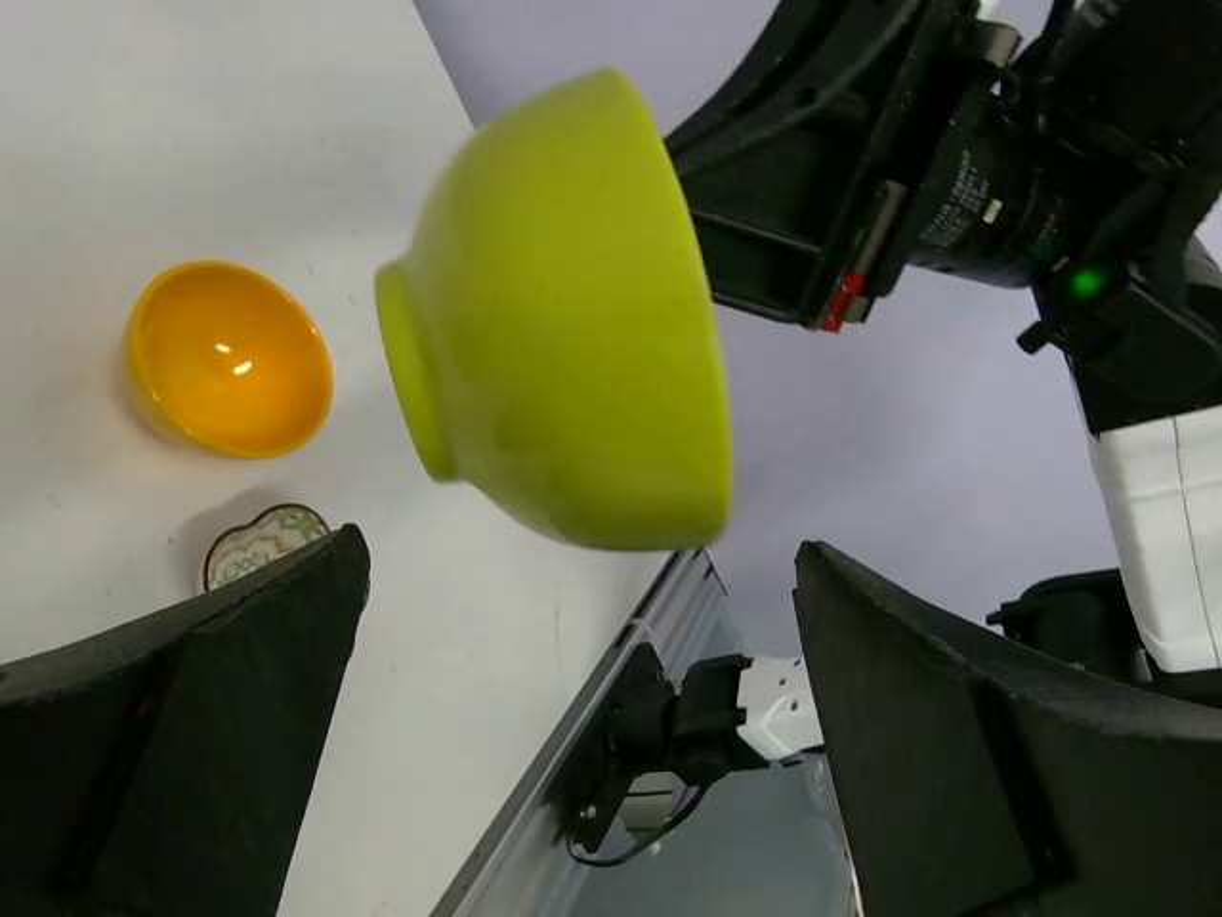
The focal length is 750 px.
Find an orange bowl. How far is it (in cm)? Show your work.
Location: (231, 377)
Endpoints: (128, 327), (332, 392)
Apparent size = sqrt((332 - 128)^2 + (392 - 327)^2) = 214 px
True size: about 11.2 cm
Depth = focal length * true size / apparent size = 750 * 11.2 / 214 = 39.3 cm
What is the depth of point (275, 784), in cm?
11.1
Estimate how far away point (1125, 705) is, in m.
0.07
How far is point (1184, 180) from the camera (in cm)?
24.6
